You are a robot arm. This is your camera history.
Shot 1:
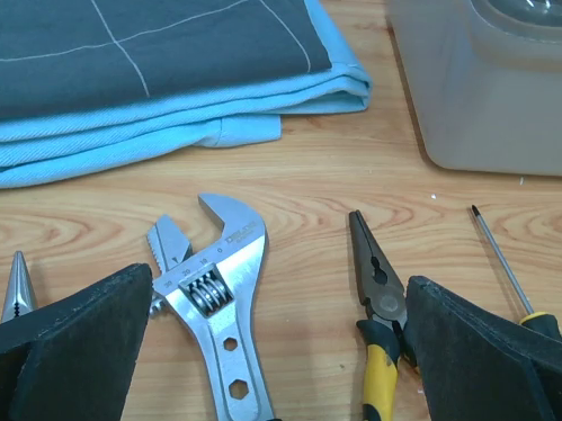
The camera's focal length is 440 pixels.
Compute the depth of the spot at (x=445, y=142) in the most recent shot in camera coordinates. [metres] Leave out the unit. 0.258
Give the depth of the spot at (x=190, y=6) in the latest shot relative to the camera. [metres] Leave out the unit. 0.285
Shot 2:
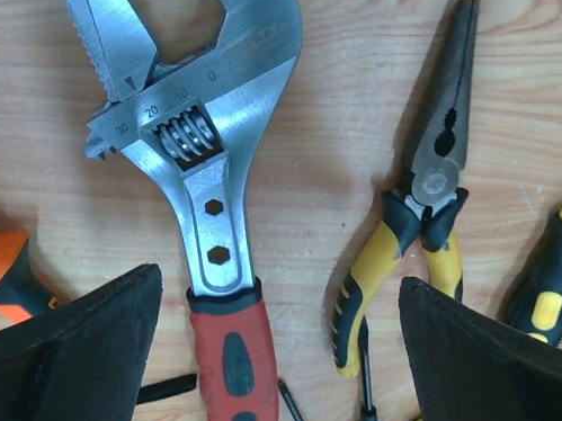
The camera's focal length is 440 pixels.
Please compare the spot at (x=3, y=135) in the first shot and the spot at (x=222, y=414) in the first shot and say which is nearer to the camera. spot at (x=222, y=414) in the first shot
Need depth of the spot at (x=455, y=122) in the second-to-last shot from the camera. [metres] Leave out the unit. 0.244
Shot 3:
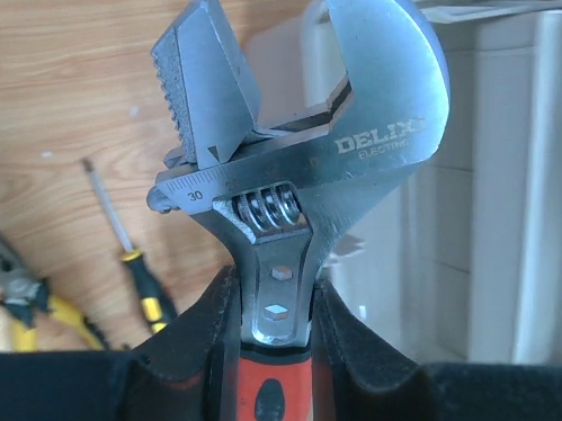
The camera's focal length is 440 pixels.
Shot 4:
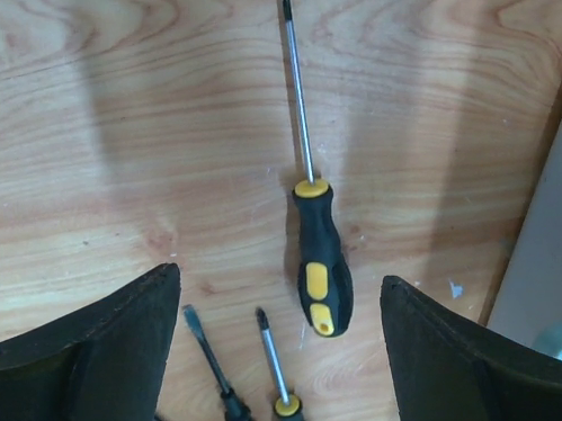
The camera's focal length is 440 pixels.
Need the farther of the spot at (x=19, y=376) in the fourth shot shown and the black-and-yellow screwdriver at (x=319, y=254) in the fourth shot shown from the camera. black-and-yellow screwdriver at (x=319, y=254) in the fourth shot shown
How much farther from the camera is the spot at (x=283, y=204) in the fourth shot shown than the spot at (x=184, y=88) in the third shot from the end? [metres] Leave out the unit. 0.077
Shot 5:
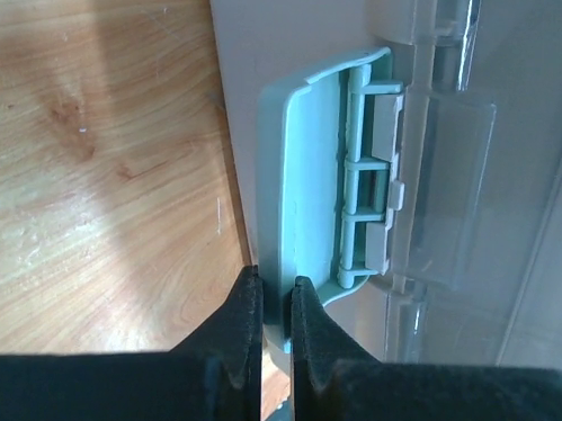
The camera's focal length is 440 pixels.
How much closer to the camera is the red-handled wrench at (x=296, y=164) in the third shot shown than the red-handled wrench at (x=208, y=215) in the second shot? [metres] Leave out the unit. 0.052
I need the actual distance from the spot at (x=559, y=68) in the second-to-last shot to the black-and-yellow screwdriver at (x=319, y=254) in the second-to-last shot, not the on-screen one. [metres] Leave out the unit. 0.136
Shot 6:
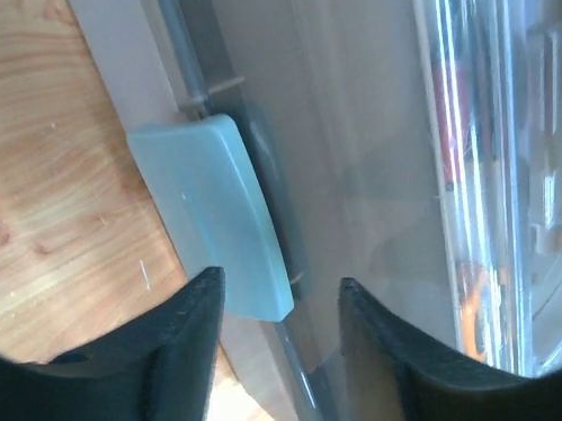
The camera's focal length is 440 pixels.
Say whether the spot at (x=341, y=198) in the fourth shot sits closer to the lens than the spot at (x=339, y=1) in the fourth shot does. no
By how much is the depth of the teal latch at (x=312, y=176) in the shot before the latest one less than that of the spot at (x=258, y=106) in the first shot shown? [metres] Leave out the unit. 0.139
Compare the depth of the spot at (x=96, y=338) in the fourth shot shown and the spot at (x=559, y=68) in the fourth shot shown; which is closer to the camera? spot at (x=96, y=338) in the fourth shot shown
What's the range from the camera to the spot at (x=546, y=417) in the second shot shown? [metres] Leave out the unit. 0.064
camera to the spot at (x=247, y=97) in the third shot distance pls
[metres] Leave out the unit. 0.095
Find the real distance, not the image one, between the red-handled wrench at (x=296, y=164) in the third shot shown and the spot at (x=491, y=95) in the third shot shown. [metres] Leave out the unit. 0.265
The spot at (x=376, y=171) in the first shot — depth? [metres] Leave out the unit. 0.280
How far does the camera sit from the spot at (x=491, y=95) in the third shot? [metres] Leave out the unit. 0.311
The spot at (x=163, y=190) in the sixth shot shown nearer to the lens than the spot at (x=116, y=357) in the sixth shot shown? no
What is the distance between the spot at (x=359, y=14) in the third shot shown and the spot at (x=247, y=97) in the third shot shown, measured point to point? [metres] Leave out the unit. 0.028
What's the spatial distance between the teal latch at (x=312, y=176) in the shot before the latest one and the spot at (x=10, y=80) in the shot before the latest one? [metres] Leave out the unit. 0.106
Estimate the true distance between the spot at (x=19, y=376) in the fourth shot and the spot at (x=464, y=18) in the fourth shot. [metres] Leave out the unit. 0.188
